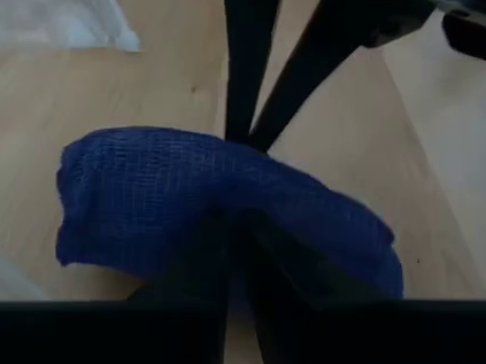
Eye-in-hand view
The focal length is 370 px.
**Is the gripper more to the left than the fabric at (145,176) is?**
nope

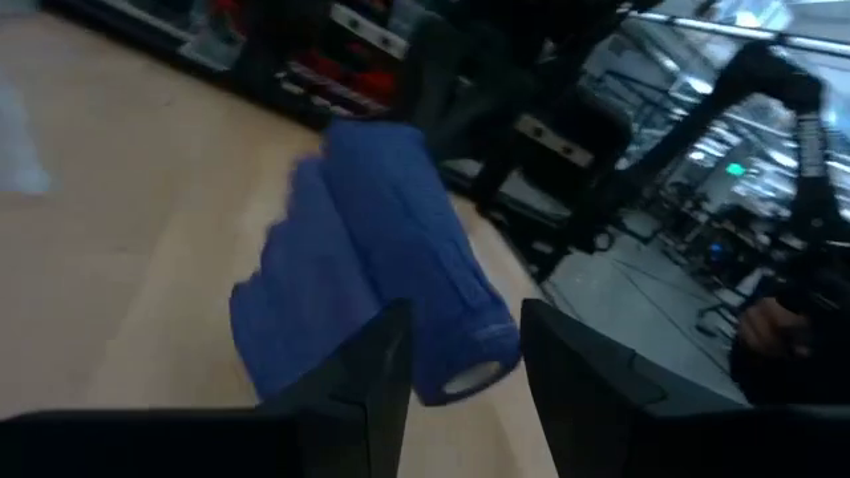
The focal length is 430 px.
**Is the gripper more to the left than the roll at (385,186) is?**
nope

